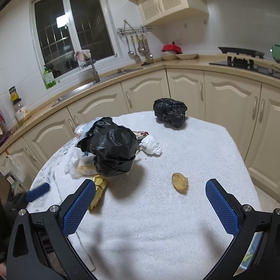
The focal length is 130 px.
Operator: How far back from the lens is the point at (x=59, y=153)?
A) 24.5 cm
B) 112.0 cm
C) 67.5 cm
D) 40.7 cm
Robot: D
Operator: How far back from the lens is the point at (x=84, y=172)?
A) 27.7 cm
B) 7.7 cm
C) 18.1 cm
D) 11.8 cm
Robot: A
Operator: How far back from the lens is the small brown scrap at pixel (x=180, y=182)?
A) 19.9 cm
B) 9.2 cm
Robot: A
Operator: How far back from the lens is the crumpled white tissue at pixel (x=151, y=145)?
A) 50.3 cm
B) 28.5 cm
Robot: B
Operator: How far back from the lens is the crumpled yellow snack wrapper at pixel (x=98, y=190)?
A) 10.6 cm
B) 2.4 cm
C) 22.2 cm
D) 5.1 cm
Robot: C
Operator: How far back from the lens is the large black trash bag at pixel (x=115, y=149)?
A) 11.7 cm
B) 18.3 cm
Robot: B
